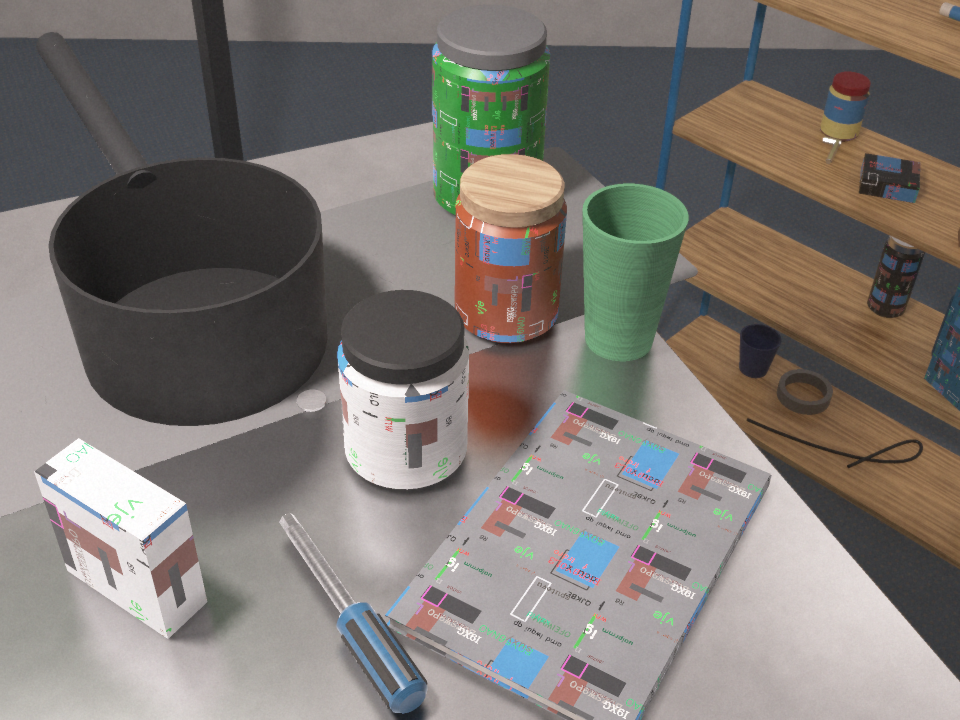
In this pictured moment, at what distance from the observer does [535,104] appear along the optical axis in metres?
0.863

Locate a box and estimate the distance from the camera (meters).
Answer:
(123, 536), 0.583 meters

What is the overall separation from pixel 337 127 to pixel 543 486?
7.446 ft

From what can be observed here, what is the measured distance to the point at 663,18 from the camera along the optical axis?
3.147 m

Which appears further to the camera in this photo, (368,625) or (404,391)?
(404,391)

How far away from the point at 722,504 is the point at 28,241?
1.819 ft

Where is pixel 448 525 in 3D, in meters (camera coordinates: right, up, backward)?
(-0.019, -0.098, -0.691)

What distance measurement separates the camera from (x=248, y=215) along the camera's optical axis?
832 mm

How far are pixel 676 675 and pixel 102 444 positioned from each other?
37.7 cm

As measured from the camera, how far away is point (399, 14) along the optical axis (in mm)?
3130

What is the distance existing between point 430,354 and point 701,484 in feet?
0.614

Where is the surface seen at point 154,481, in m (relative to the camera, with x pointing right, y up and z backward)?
(-0.198, -0.074, -0.712)

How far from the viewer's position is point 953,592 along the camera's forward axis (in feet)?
6.012

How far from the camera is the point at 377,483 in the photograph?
0.705 meters

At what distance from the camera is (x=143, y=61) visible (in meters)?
3.074

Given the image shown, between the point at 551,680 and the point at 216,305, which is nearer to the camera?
the point at 551,680

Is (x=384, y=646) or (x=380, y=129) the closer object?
(x=384, y=646)

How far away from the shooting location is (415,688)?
58.5 centimetres

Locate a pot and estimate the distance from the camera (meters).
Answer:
(186, 263), 0.857 meters
